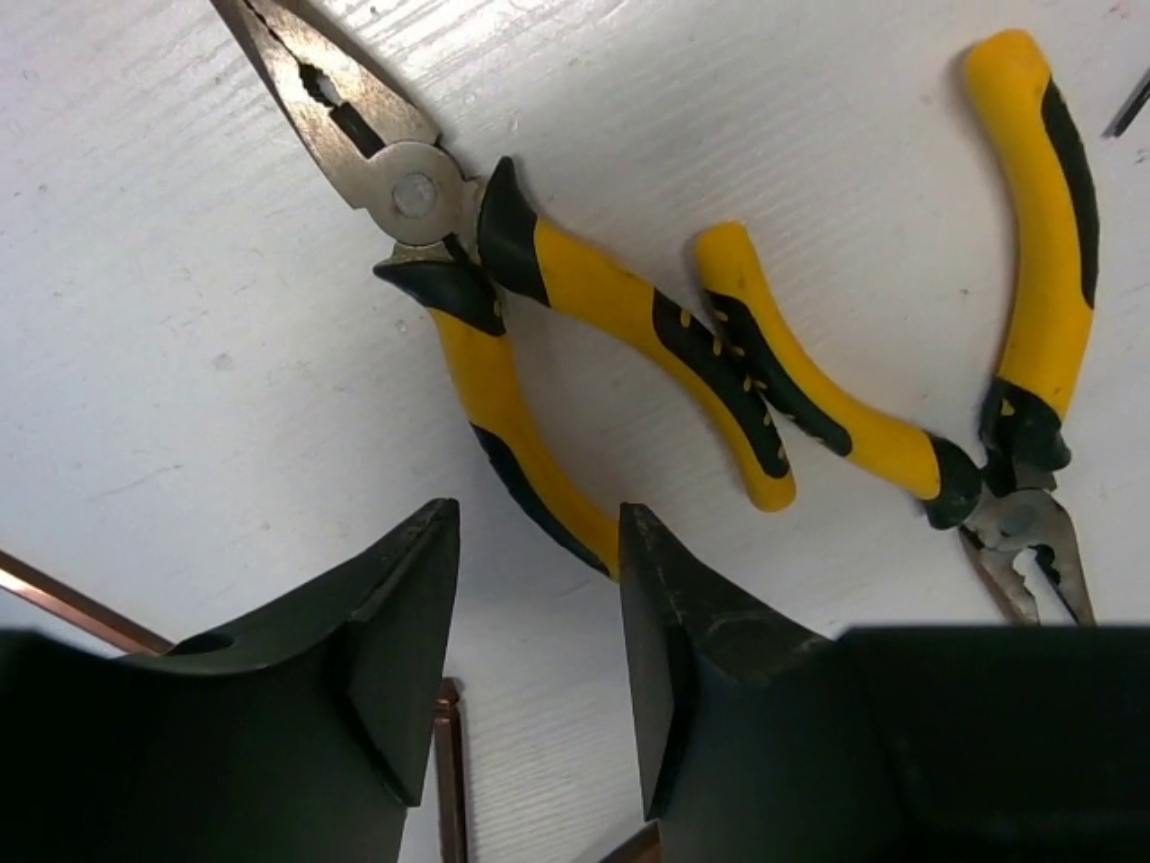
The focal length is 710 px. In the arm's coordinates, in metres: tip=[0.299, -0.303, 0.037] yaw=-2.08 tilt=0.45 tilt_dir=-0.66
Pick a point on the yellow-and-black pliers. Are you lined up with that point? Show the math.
Yellow-and-black pliers: pixel (999, 504)
Going straight down, the gripper lands at: (534, 498)
Offset right in the image: about 0.111 m
Offset up in the image: about -0.006 m
Image right, in the arm's axes = (cos(yaw), sin(yaw)) = (cos(-2.08), sin(-2.08)) = (-0.487, -0.873)
Image up, in the arm's axes = (-sin(yaw), cos(yaw)) = (0.873, -0.487)
Move = offset right * image right + offset up * image up = 0.111 * (-0.487, -0.873) + (-0.006) * (0.873, -0.487) = (-0.059, -0.094) m
Target = tip + move = (0.299, -0.303) + (-0.059, -0.094) = (0.240, -0.397) m
Length of the move = sqrt((-0.059)^2 + (-0.094)^2) = 0.111 m
Lined up (within 0.02 m)? 0.111 >= 0.02, so no
